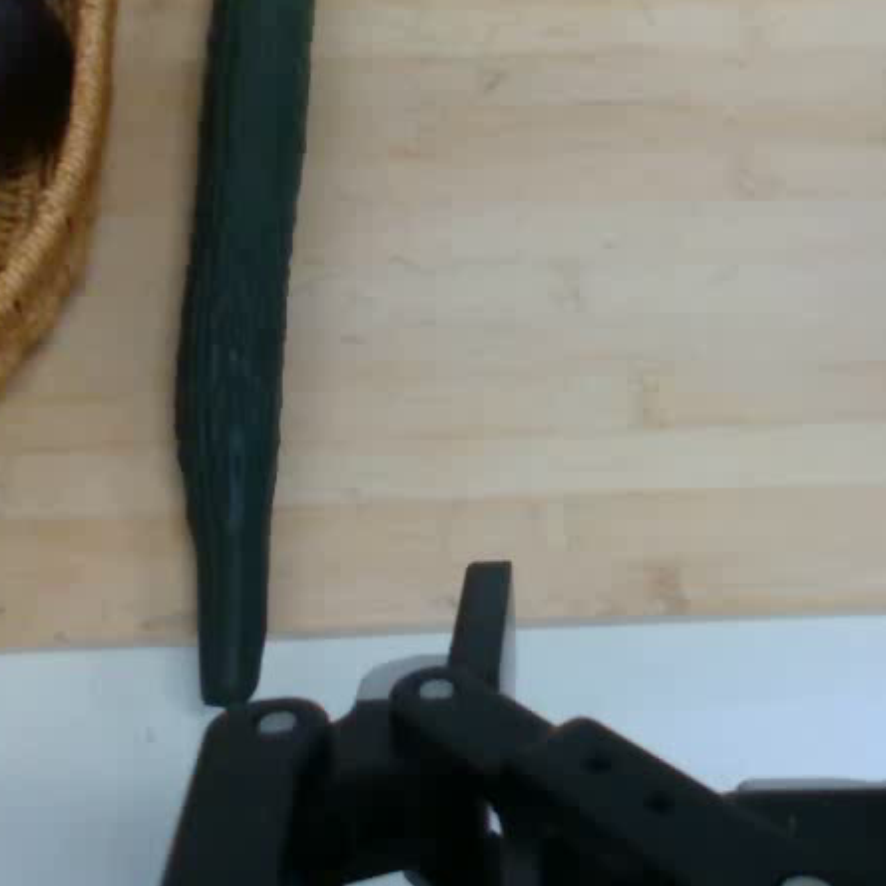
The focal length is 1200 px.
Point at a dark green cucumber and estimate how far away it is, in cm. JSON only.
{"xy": [263, 16], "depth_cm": 46.0}
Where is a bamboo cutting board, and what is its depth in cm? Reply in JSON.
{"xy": [640, 311], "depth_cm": 45.5}
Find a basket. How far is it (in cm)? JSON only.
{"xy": [32, 245], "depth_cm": 37.9}
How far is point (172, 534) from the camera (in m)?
0.414
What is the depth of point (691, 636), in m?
0.408
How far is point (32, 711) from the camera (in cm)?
39.0
